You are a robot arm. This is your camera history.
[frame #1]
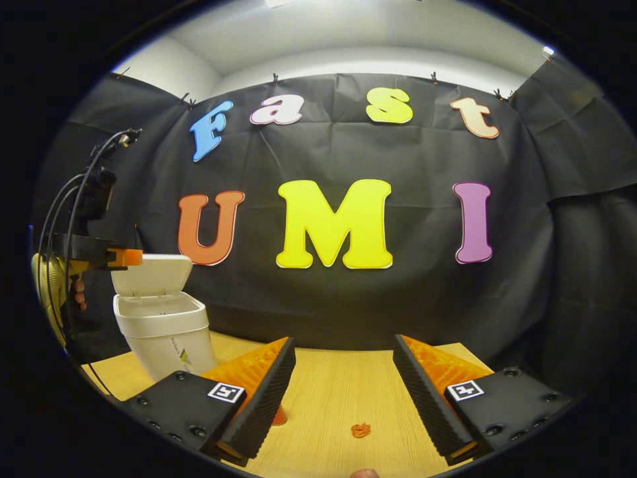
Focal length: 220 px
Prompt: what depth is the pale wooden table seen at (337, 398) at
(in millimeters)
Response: 436 millimetres

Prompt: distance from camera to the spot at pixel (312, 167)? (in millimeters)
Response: 728 millimetres

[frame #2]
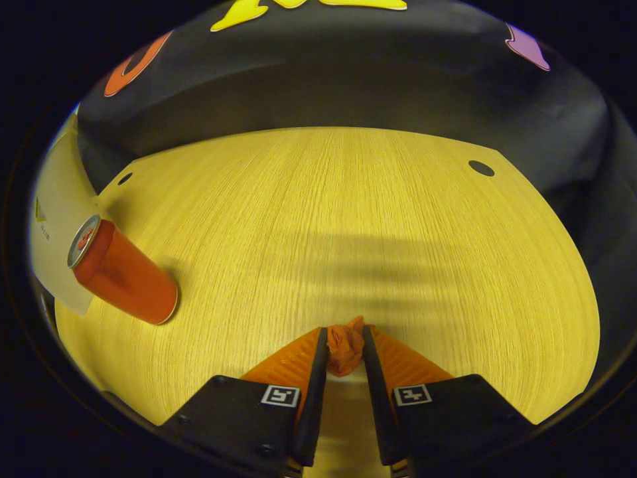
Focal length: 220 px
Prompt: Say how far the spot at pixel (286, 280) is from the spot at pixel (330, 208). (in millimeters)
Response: 118 millimetres

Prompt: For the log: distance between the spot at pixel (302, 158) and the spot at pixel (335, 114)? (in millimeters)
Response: 196 millimetres

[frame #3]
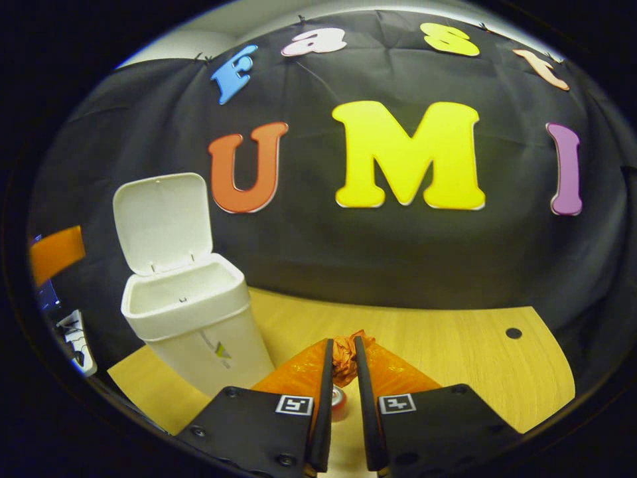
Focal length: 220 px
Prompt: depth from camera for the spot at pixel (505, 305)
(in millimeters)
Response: 490 millimetres

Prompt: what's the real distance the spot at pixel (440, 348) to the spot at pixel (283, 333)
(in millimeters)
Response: 464 millimetres

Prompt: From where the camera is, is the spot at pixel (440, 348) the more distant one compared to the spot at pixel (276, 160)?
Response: no

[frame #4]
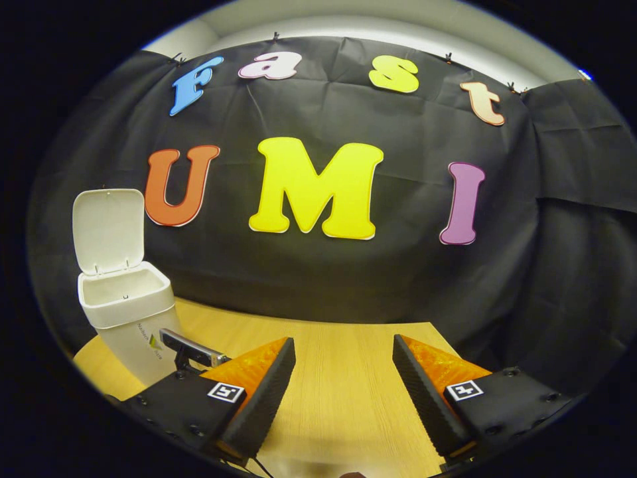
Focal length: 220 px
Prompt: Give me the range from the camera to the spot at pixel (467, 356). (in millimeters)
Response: 766 millimetres

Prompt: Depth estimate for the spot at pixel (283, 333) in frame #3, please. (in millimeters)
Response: 583 millimetres

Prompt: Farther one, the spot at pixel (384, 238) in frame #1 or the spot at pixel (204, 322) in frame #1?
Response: the spot at pixel (384, 238) in frame #1

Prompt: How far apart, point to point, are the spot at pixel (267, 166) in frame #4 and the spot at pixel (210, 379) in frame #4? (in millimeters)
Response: 640 millimetres

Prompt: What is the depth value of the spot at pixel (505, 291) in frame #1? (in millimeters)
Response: 581 millimetres

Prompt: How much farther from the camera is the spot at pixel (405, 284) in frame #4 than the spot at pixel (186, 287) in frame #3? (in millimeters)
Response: 295 millimetres

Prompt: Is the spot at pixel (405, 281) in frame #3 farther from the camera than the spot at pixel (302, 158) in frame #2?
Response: yes

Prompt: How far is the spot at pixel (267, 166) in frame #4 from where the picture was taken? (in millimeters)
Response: 612 millimetres

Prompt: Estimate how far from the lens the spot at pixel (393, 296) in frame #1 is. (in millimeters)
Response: 661 millimetres

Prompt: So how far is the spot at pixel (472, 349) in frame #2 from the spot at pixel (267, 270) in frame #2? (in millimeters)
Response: 223 millimetres

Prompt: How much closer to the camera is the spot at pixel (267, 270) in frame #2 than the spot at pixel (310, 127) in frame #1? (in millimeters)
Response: 545 millimetres

